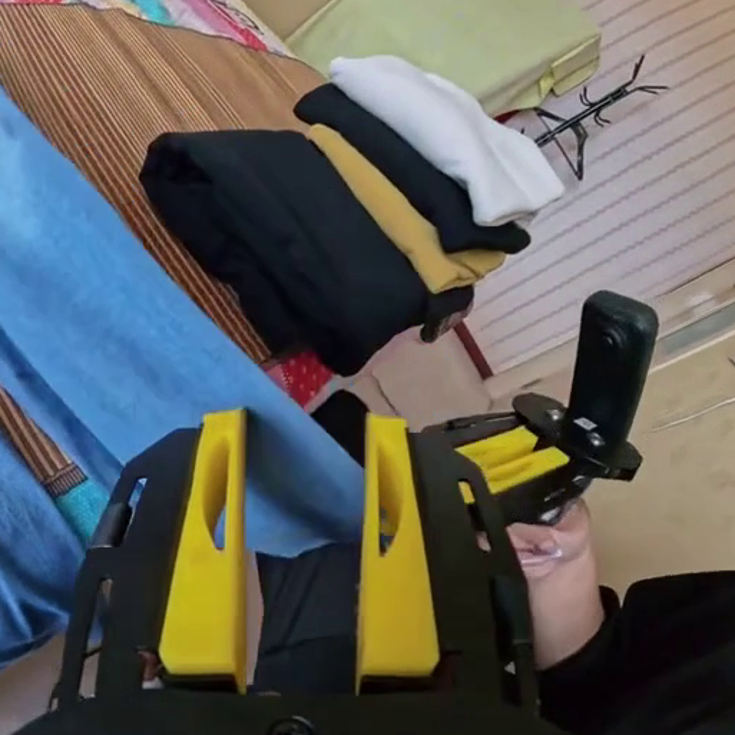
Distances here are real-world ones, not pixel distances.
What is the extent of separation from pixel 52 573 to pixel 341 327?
392mm

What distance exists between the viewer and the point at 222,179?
429 mm

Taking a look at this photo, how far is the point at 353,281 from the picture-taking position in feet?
1.636

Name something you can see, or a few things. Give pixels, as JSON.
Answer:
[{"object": "brown striped woven mat", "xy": [89, 80]}]

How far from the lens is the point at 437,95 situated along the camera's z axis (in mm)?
605

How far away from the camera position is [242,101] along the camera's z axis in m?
0.756

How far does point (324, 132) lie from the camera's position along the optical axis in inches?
24.89

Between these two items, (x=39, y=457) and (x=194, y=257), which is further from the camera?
(x=194, y=257)

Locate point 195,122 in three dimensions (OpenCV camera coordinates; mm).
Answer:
(-279, -437, 600)

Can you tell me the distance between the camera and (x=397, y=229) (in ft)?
1.998

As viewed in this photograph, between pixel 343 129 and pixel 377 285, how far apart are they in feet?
1.088

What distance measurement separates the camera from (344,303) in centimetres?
48.2

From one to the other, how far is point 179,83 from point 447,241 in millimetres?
588

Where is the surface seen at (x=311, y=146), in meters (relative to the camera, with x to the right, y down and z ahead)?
(-0.078, -0.349, 0.590)

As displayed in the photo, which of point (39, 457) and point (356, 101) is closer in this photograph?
point (39, 457)

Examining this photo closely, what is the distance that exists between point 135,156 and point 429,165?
1.445 feet

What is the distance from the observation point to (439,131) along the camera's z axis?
59.9cm

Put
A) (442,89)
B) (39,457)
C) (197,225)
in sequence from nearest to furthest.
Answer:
(39,457) → (197,225) → (442,89)
